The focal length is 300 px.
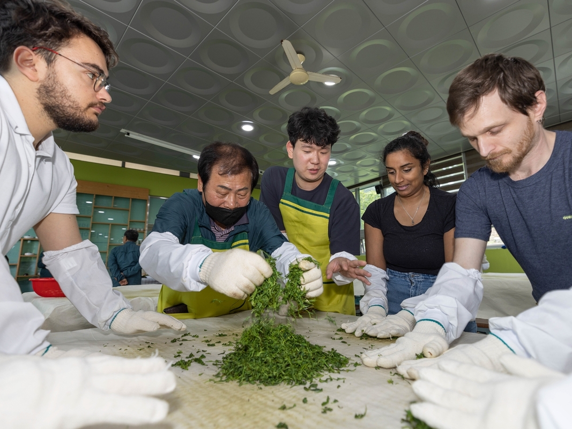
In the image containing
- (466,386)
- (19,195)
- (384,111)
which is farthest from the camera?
(384,111)

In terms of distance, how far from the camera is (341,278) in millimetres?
2034

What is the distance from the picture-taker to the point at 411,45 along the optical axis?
4034 millimetres

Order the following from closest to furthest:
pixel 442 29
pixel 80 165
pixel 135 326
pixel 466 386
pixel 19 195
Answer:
pixel 466 386, pixel 19 195, pixel 135 326, pixel 442 29, pixel 80 165

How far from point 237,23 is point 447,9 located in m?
2.49

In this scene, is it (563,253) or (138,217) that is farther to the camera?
(138,217)

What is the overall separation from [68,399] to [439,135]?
7.51m

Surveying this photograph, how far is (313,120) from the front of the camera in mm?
2138

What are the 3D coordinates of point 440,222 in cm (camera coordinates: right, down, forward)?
(106, 5, 204)

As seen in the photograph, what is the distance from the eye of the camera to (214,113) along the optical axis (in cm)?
591

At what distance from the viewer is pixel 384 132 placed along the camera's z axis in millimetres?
6515

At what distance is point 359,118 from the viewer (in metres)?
5.96

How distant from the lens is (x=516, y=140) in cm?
122

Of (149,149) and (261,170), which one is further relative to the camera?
(261,170)

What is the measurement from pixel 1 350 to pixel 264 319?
32.8 inches

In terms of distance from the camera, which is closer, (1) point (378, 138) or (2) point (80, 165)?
(1) point (378, 138)

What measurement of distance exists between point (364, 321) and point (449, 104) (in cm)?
112

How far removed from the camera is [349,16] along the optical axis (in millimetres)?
3619

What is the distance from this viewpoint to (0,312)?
2.76 ft

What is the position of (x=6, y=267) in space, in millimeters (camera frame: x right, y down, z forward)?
(-788, 151, 894)

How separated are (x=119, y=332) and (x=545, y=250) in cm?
195

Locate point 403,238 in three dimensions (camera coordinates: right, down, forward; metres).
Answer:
(0.84, 0.17, 2.13)

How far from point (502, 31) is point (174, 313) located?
16.1 feet
